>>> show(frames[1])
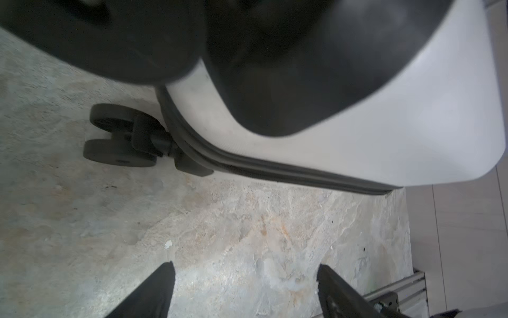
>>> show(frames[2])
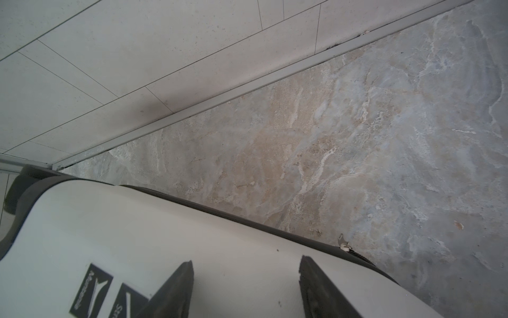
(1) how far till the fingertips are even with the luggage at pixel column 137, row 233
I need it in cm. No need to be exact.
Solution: 2 cm
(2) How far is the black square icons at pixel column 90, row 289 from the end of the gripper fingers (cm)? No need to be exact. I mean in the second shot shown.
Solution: 9 cm
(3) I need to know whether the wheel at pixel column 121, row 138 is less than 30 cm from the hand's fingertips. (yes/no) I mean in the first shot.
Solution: yes
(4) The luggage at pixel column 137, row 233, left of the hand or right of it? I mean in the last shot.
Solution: left
